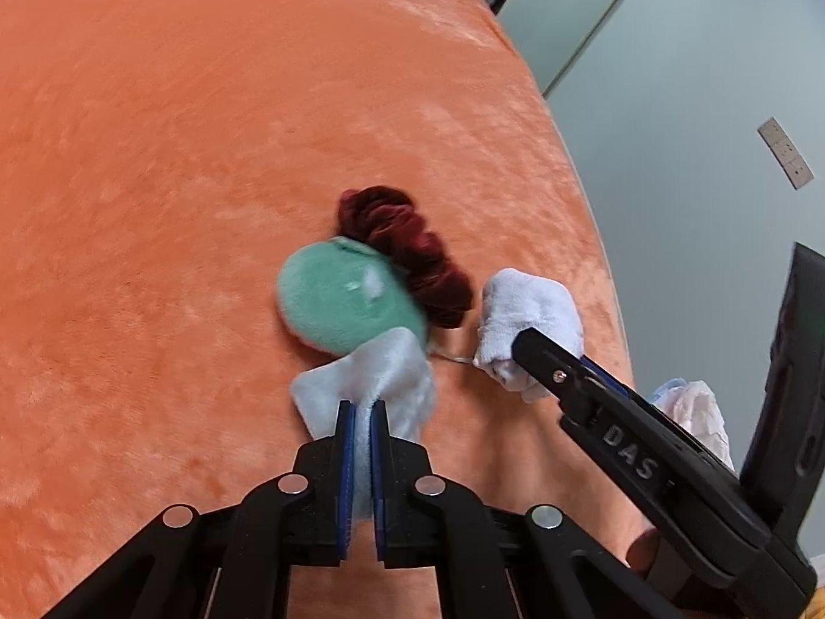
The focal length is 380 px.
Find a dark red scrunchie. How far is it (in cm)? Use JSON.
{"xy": [403, 249], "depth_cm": 16.5}
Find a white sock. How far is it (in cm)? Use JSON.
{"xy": [529, 307], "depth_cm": 18.0}
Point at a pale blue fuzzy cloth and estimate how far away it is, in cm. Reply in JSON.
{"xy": [361, 383], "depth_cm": 12.9}
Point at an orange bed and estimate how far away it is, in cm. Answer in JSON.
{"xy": [116, 221], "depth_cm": 16.3}
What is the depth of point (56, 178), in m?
0.15
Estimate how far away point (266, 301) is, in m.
0.18
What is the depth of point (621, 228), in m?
1.15
